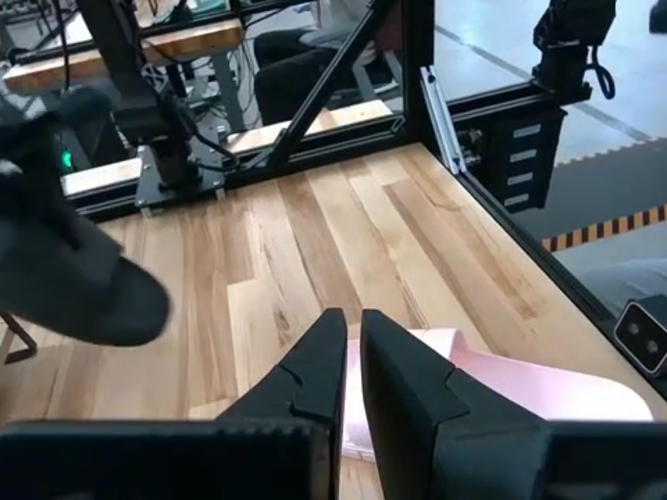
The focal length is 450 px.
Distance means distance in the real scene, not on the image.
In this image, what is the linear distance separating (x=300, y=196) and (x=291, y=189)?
25 millimetres

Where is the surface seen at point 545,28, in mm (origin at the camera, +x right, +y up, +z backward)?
(313, 328, -674)

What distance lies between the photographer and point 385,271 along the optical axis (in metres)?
0.487

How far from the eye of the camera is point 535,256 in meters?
0.475

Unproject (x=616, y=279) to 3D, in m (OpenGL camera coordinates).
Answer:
(0.374, -0.040, -0.604)

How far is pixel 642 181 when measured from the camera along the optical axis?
1660 millimetres

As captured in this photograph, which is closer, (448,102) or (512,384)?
(512,384)

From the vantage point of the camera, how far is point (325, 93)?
0.611 m

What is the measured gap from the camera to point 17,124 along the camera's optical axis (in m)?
0.232

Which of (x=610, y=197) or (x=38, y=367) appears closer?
(x=38, y=367)

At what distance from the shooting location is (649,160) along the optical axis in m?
1.748

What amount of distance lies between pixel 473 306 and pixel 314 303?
15.6 cm

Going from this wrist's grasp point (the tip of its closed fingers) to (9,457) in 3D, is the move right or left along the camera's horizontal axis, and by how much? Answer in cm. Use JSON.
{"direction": "left", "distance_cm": 3.1}

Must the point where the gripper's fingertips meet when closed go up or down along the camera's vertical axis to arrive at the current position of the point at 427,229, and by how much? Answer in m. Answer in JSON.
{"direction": "up", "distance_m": 0.043}

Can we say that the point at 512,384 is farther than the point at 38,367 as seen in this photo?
No

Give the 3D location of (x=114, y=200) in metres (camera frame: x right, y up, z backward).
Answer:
(-0.323, 0.073, -0.651)

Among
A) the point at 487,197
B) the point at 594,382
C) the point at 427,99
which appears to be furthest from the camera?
the point at 427,99

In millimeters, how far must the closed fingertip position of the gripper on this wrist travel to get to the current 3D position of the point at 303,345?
31

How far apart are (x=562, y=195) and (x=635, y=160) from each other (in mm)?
380

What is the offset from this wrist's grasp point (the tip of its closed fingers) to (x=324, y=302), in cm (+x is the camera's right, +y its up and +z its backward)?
(-1.6, -3.4, -35.5)

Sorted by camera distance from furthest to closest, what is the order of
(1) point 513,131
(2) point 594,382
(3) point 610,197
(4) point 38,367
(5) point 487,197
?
(3) point 610,197 → (1) point 513,131 → (5) point 487,197 → (4) point 38,367 → (2) point 594,382

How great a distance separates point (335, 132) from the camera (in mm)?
704

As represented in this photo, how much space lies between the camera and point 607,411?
311mm

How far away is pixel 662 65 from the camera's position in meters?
2.417

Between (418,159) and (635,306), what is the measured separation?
14.66 inches

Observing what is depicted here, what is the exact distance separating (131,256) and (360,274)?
299 mm

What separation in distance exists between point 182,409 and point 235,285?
152 mm
